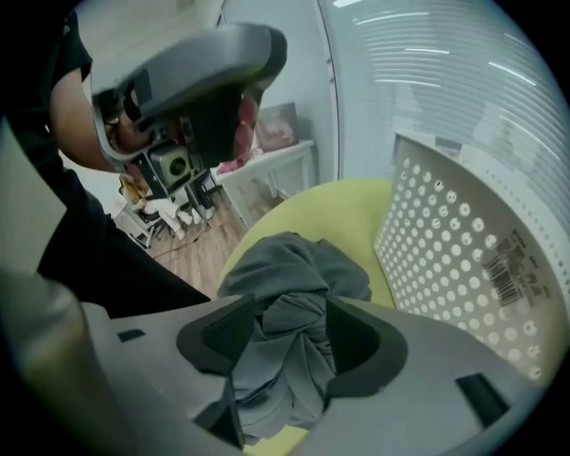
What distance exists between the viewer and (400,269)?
0.16m

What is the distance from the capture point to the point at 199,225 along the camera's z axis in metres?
1.65

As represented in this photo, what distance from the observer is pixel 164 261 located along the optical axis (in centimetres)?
135.0

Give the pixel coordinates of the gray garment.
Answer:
(289, 276)

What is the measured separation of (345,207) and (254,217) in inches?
51.06

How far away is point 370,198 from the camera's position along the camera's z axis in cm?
34.6

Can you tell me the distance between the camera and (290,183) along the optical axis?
52.43 inches

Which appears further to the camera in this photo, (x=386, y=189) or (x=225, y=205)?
(x=225, y=205)

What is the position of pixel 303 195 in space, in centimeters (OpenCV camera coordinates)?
(5.3, -9.6, 40.2)

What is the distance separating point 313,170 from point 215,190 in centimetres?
194.5

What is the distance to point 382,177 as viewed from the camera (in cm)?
53.0

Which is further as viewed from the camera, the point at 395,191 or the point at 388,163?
the point at 388,163

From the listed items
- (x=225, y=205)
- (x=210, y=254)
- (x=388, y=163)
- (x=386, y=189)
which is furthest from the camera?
(x=225, y=205)

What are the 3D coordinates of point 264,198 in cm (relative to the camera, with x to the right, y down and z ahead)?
(-28.7, -38.1, 174.6)

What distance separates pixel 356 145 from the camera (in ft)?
1.81

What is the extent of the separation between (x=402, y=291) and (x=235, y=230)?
1.47 meters

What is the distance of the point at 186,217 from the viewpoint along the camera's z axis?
4.751ft

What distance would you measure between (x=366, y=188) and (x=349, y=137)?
36.9cm
